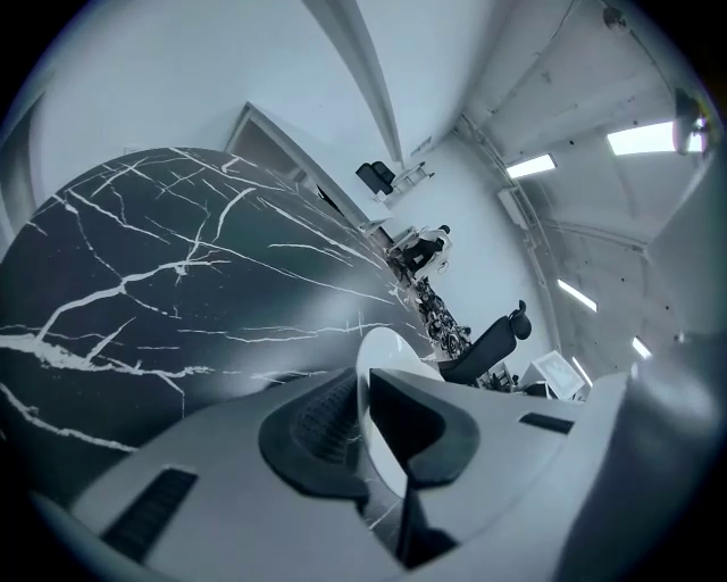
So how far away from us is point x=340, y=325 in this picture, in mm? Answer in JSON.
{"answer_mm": 259}

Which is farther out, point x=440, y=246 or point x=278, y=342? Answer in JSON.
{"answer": "point x=440, y=246"}

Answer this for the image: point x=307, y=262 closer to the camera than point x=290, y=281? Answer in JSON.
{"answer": false}

